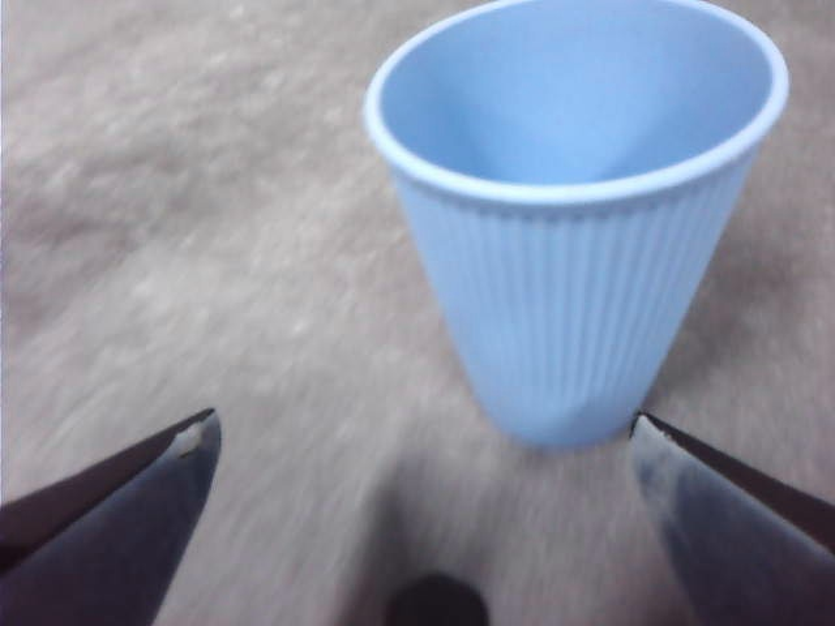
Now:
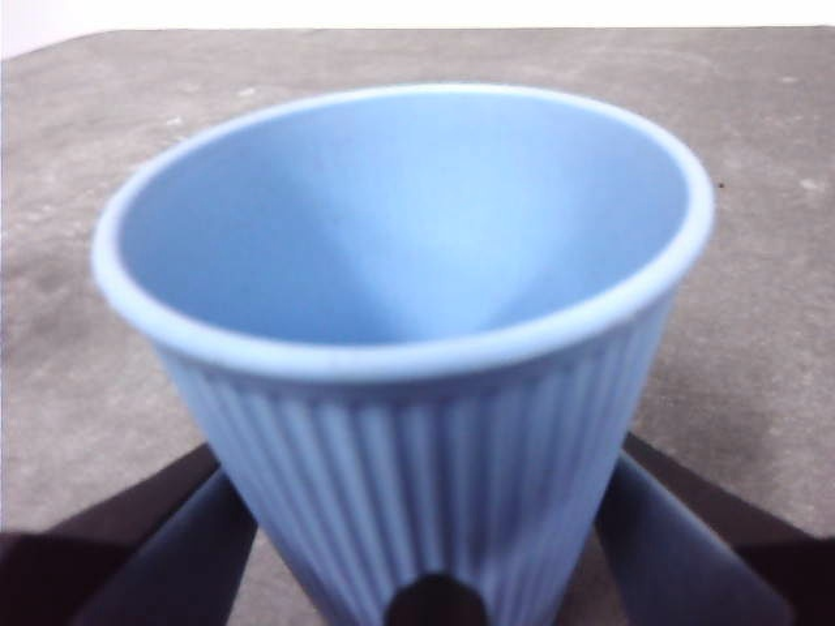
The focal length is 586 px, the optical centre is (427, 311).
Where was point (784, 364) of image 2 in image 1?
[809, 216]
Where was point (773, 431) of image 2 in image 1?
[794, 266]
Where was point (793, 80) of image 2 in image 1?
out of view
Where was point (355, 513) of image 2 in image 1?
[535, 282]
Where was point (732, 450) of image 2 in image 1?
[761, 281]
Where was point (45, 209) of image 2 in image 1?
[144, 106]
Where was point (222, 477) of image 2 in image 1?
on the gripper
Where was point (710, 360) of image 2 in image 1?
[748, 215]
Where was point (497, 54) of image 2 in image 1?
out of view
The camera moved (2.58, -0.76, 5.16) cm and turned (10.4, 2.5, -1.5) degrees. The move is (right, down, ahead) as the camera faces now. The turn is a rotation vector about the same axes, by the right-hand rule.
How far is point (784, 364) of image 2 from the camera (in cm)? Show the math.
In image 1: (809, 216)
Lens distortion: small
Corrected for the turn = (809, 216) rotated by (-10.4, -2.5, 1.5) degrees = (771, 334)
Disparity in y = 334 - 364 = -30 px
Pixels from centre = 334 - 311 = 23 px
Depth = (focal length * move down - pixels from centre * move ahead) / disparity = (586 * (-0.76) - 23 * 5.16) / (-30) = (-445.36 - 118.68) / (-30) = -564.04 / (-30) = 18.8 cm
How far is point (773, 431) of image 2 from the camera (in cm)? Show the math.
In image 1: (794, 266)
Lens distortion: small
Corrected for the turn = (794, 266) rotated by (-10.4, -2.5, 1.5) degrees = (760, 382)
Disparity in y = 382 - 431 = -49 px
Pixels from centre = 382 - 311 = 71 px
Depth = (focal length * move down - pixels from centre * move ahead) / disparity = (586 * (-0.76) - 71 * 5.16) / (-49) = (-445.36 - 366.36) / (-49) = -811.72 / (-49) = 16.6 cm
